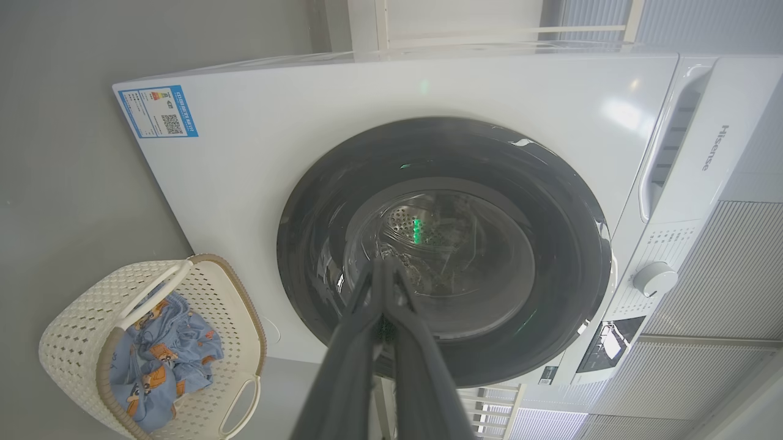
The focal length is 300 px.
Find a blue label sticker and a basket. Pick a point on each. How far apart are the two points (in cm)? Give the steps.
Blue label sticker: pixel (156, 104), depth: about 37.8 cm
Basket: pixel (82, 335), depth: about 30.7 cm
Gap across the image: about 27.0 cm
Depth gap = 37.8 - 30.7 = 7.1 cm
Distance = sqrt(gap across the image^2 + depth gap^2) = sqrt(27.0^2 + 7.1^2) = 27.9 cm
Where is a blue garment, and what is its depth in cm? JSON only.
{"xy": [167, 350], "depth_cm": 42.6}
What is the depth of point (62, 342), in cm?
30.7
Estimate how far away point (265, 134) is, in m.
0.375
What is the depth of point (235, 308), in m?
0.506
